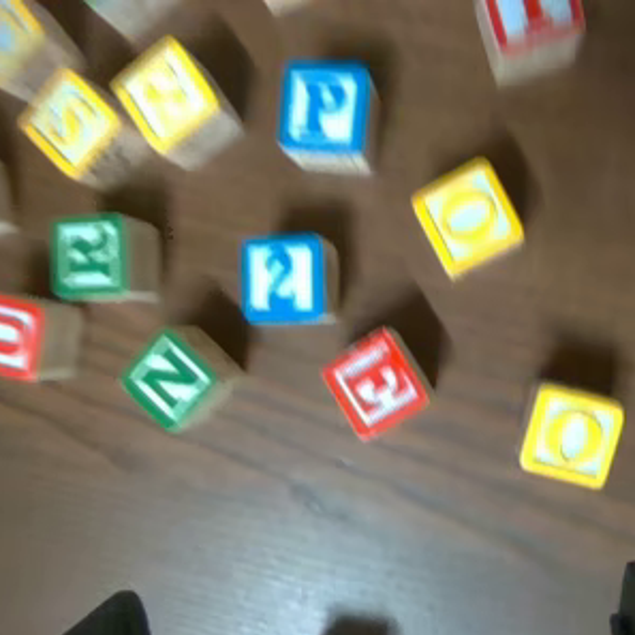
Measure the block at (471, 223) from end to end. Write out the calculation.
Real size ~ 3.3 cm
Endpoints: (447, 175), (489, 259)
Apparent size = sqrt((489 - 447)**2 + (259 - 175)**2) = 94 px
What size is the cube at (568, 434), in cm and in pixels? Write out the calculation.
Real size ~ 3.1 cm
Endpoints: (528, 424), (617, 448)
Apparent size = sqrt((617 - 528)**2 + (448 - 424)**2) = 92 px
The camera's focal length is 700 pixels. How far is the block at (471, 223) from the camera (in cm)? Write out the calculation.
Distance = focal length * real size / apparent size = 700 * 3.3 / 94 = 24.6 cm
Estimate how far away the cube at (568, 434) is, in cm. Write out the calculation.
Distance = focal length * real size / apparent size = 700 * 3.1 / 92 = 23.6 cm
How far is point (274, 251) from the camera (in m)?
0.250
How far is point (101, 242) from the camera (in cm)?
26.0
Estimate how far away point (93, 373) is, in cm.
29.8
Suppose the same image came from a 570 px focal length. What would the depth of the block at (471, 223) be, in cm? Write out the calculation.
Distance = focal length * real size / apparent size = 570 * 3.3 / 94 = 20.0 cm
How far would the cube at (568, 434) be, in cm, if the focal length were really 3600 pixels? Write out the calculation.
Distance = focal length * real size / apparent size = 3600 * 3.1 / 92 = 121.3 cm
